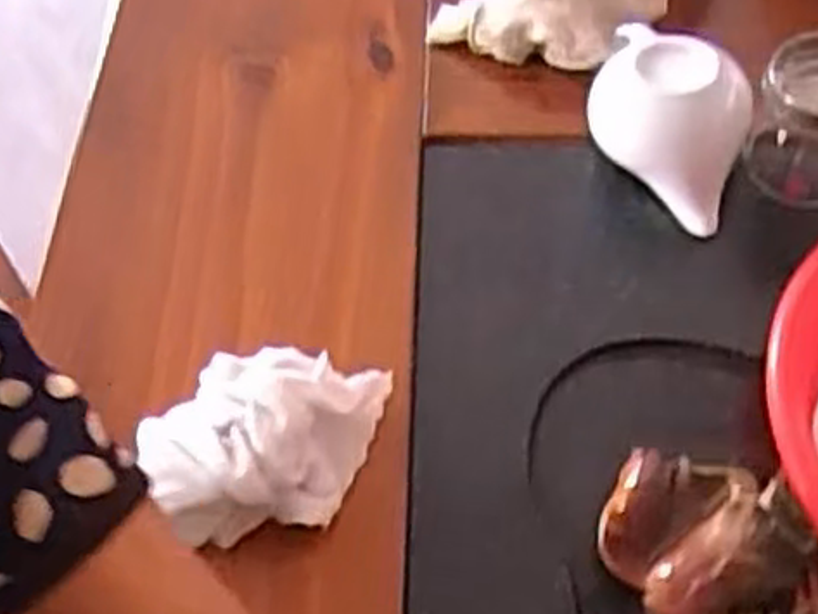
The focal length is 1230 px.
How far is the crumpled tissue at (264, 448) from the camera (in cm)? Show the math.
Opposite edges: (135, 437), (375, 437)
Real size ≈ 10.3 cm
Size in pixels = 375 − 135 = 240 px
Distance = focal length × real size / size in pixels = 1230 × 10.3 / 240 = 52.8 cm
